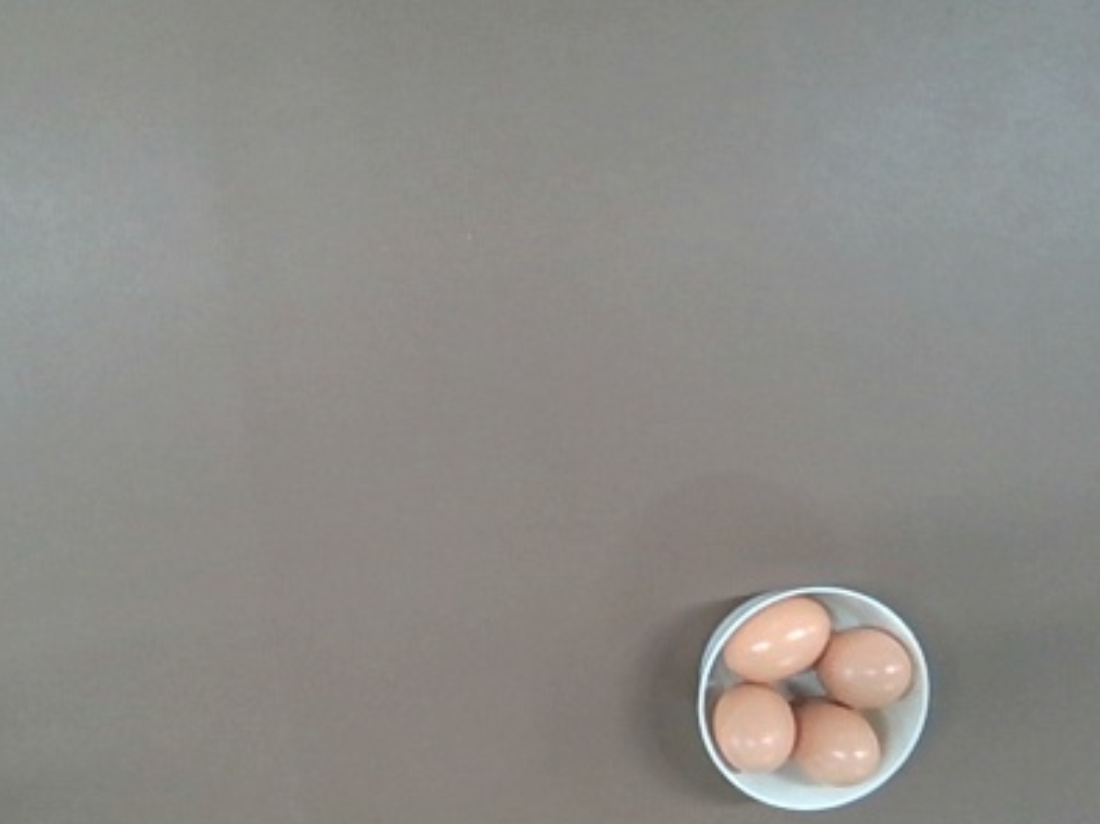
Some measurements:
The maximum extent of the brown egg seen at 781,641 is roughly 5.7 centimetres.
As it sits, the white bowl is 4.2 centimetres tall.
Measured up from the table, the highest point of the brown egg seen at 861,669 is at 4.5 centimetres.
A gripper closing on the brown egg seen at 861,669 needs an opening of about 4.6 centimetres.
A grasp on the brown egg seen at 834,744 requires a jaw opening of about 4.1 centimetres.
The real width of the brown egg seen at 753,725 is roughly 4.0 centimetres.
